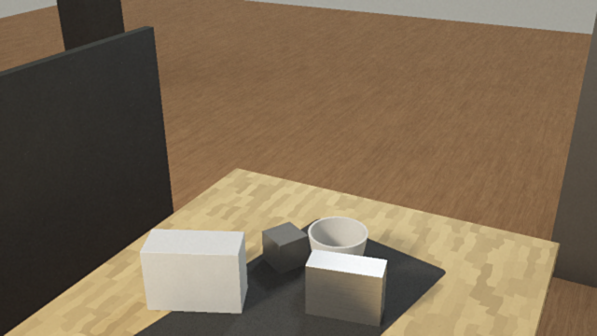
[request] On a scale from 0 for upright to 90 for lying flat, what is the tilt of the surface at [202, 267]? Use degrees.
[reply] about 0 deg
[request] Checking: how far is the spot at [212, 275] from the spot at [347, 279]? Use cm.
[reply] about 18 cm
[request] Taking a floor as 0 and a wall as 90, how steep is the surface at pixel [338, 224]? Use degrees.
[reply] about 80 deg
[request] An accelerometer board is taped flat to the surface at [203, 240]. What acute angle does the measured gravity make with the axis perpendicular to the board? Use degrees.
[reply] about 0 deg
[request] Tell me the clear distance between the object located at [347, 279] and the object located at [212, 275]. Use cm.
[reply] about 9 cm
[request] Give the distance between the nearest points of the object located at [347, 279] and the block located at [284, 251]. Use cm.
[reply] about 7 cm
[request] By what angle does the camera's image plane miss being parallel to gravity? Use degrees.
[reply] about 26 deg
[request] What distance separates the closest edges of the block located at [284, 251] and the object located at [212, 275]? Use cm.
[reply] about 6 cm
